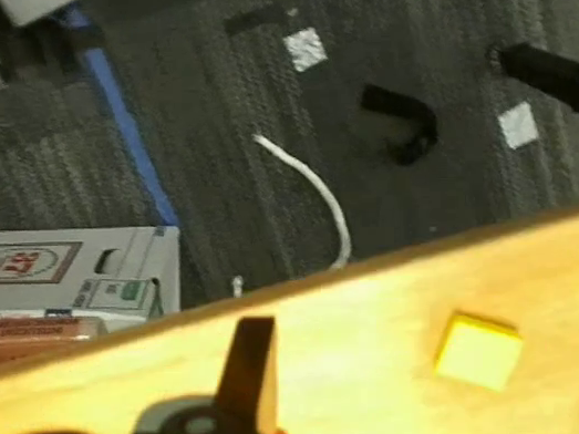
From the lens, point (107, 136) is about 1.263 m away.
From the lens, the yellow block at pixel (479, 352) is about 0.361 m away.
From the lens, point (521, 396) is about 0.382 m away.
From the lens, point (371, 396) is about 0.385 m away.
From the lens, point (41, 153) is about 1.274 m away.
From the lens, point (12, 227) is about 1.312 m away.
From the lens, point (351, 298) is about 0.369 m away.
